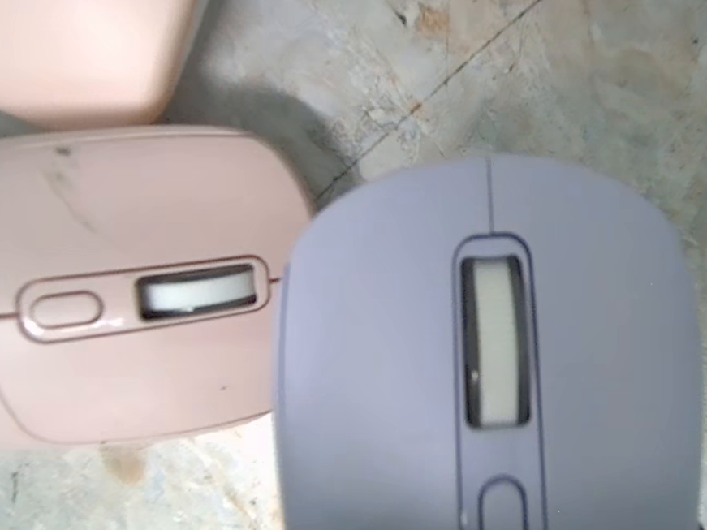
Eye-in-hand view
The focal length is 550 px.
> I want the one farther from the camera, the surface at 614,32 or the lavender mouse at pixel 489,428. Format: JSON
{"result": "surface at 614,32"}
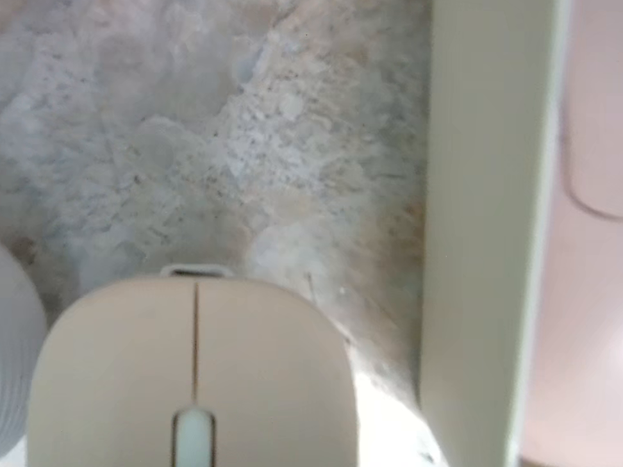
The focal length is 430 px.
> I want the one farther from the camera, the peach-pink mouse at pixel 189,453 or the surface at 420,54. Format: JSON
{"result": "surface at 420,54"}
